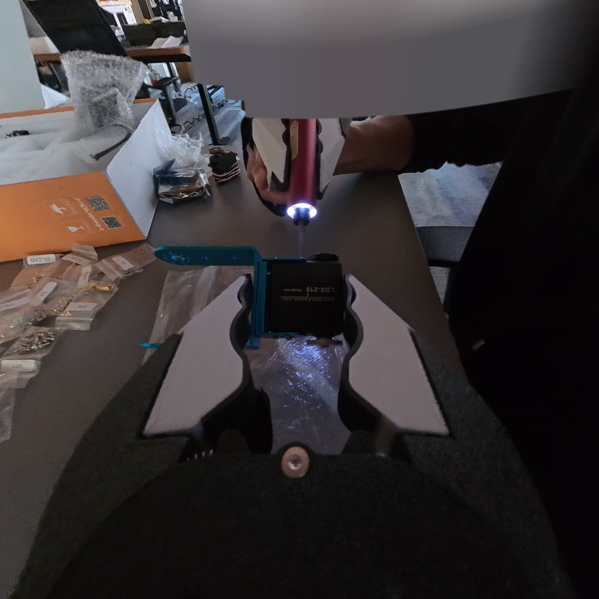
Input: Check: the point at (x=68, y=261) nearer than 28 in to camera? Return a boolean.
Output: true
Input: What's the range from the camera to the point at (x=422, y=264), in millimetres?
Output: around 278 mm
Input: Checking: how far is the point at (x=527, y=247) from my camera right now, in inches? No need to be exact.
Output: around 8 in
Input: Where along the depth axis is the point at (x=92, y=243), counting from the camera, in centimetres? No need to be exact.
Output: around 31 cm
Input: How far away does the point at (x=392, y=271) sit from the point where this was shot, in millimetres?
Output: around 274 mm
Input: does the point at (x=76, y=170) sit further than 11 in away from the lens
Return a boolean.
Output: true
